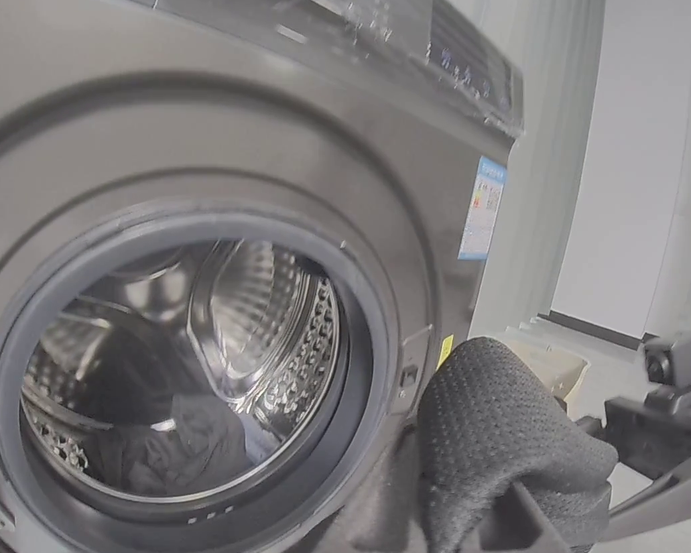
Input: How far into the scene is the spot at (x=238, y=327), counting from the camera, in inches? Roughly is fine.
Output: 22
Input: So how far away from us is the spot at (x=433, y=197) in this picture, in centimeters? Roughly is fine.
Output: 30
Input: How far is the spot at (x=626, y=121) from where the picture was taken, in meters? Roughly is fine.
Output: 1.78
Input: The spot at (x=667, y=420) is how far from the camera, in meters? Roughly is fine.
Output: 0.14
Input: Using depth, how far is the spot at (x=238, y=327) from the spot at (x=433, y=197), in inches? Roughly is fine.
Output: 16
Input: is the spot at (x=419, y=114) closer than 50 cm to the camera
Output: yes
